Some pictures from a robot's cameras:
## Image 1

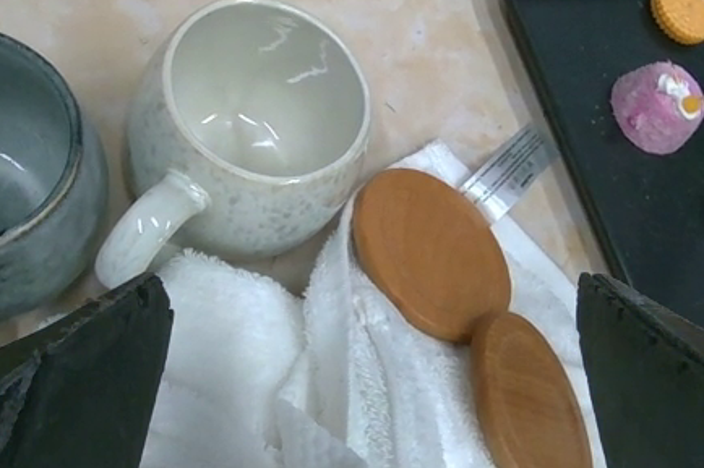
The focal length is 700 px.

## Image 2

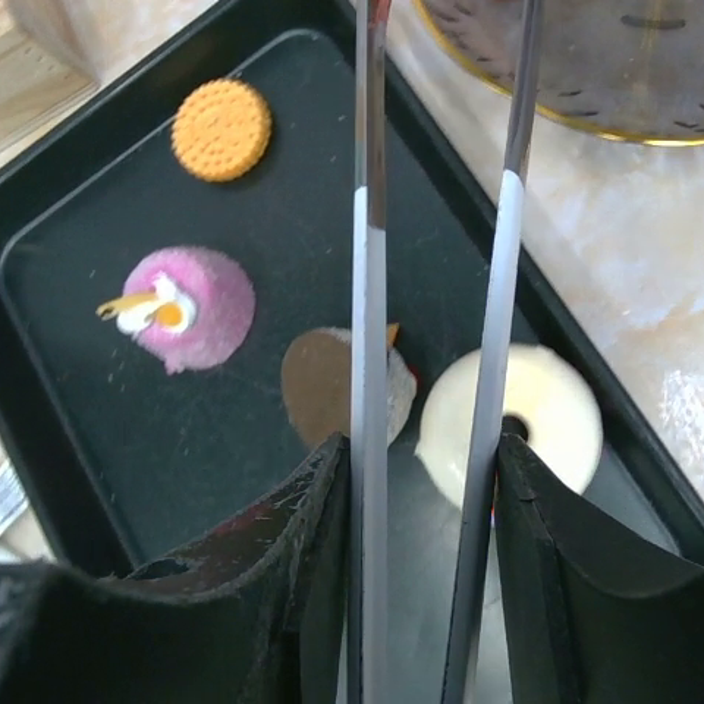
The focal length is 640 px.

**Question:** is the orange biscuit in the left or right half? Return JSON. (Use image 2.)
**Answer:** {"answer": "left"}

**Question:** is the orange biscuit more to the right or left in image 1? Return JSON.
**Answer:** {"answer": "right"}

